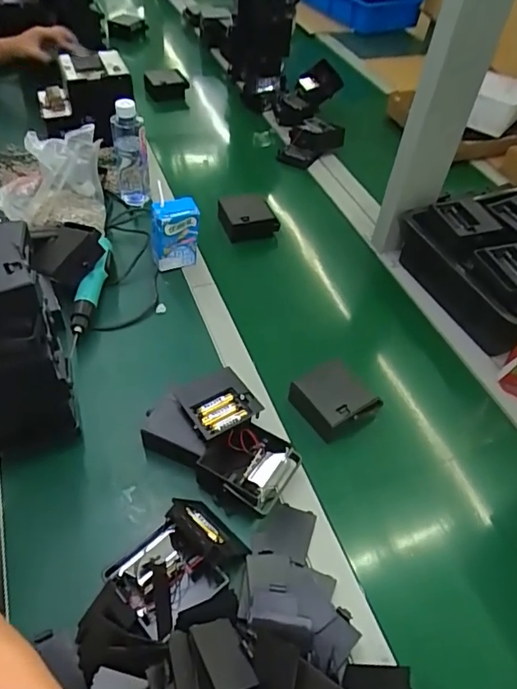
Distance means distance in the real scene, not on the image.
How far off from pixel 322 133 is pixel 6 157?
67.4 cm

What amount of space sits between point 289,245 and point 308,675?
0.739 meters

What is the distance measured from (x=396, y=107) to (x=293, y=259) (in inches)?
26.23

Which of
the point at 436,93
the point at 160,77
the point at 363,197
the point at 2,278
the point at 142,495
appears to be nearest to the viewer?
the point at 2,278

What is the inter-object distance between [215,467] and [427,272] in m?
0.521

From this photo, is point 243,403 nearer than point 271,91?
Yes

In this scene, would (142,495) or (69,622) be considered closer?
(69,622)

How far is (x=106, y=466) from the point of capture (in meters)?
0.621

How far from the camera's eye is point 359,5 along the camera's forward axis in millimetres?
1816

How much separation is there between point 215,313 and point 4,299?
38.8 centimetres

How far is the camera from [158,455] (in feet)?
2.027

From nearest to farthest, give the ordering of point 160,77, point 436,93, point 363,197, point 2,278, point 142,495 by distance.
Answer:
point 2,278, point 142,495, point 436,93, point 363,197, point 160,77

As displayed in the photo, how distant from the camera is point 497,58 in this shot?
1.199 m

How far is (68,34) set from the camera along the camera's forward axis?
1149 mm

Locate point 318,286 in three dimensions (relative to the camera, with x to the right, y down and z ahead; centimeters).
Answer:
(12.9, -12.3, 109.5)

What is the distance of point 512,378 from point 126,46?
133.6 centimetres

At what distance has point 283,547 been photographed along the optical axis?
0.556 metres

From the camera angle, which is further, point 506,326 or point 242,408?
point 506,326

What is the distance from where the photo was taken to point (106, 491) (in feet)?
1.935

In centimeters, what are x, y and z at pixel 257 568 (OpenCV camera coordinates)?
(-0.1, 23.0, 52.8)

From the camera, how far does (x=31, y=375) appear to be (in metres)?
0.536

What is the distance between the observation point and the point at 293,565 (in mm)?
543

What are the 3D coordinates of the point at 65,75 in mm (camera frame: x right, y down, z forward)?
(-395, -551, 1051)
